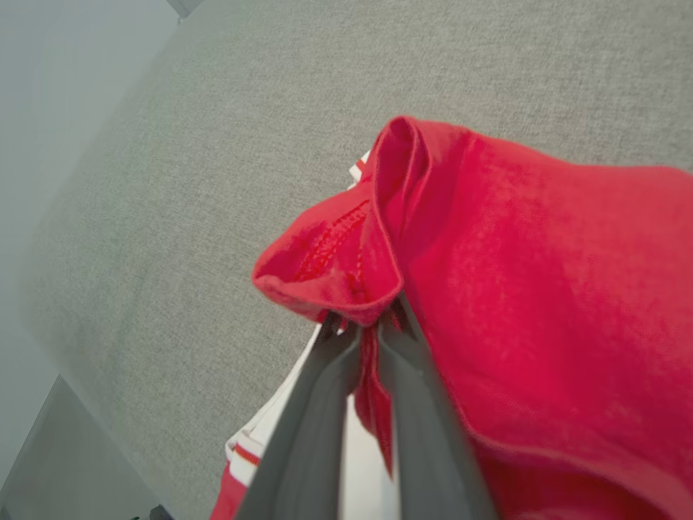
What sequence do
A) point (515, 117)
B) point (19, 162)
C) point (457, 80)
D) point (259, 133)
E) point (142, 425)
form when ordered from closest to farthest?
point (515, 117) < point (457, 80) < point (142, 425) < point (259, 133) < point (19, 162)

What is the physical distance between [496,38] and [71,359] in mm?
360

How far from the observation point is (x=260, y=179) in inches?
8.91

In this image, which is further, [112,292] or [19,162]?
[19,162]

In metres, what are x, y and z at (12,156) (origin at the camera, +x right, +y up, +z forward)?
(-0.523, 0.162, 0.548)

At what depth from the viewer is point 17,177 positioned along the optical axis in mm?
557

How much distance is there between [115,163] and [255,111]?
7.19 inches

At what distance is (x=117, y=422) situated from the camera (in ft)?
0.75

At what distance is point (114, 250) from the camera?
284 mm

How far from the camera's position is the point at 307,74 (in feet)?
0.82

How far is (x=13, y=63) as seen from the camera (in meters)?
0.53

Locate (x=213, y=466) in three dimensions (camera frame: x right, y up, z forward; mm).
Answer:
(-65, -101, 175)

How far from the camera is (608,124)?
139 millimetres

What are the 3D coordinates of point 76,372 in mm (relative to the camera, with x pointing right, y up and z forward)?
(-202, -84, 266)

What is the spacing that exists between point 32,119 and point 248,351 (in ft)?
2.13

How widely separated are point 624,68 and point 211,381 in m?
0.24

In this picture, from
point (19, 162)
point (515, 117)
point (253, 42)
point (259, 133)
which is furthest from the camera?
point (19, 162)

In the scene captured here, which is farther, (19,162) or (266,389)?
(19,162)

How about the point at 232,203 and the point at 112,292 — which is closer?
the point at 232,203

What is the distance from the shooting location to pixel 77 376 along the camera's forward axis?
0.26 m

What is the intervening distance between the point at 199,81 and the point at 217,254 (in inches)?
8.09

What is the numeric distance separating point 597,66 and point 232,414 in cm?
23.5

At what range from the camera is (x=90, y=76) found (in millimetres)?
629
